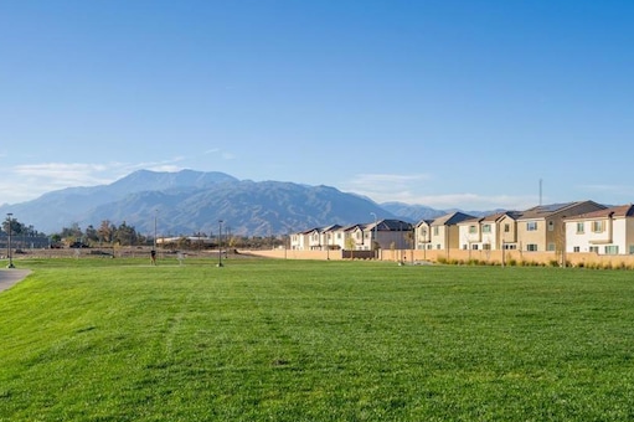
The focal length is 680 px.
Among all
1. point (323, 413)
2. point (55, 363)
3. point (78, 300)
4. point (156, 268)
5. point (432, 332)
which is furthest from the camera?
point (156, 268)

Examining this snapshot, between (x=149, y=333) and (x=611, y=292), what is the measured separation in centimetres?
1736

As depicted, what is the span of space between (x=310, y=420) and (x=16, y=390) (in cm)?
479

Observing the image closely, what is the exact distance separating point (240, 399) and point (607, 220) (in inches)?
2748

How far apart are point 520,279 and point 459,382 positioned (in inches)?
981

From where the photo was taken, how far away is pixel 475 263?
6152 centimetres

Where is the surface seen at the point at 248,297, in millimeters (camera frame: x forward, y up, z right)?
(22061, -2787, -2201)

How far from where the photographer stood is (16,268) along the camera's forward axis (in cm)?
5526

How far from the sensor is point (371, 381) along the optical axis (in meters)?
9.27

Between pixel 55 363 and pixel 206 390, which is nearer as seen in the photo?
pixel 206 390

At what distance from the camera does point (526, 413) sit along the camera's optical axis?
7674 millimetres

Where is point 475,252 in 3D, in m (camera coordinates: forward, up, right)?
(66.56, -4.07, 15.50)

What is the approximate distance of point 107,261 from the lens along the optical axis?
7197 cm

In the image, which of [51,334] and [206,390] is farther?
[51,334]

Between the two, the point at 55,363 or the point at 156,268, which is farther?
the point at 156,268

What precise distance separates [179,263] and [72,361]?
5442 cm

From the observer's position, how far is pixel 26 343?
15.4m

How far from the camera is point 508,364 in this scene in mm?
10359

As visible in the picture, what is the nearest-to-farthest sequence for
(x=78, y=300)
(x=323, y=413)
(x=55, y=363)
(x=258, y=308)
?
(x=323, y=413) → (x=55, y=363) → (x=258, y=308) → (x=78, y=300)

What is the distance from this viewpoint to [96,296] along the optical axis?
24060 millimetres

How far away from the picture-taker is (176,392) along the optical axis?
892 centimetres

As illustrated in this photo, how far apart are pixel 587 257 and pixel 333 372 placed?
162ft

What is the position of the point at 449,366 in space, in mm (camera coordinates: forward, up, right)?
(10198, -2338, 1992)
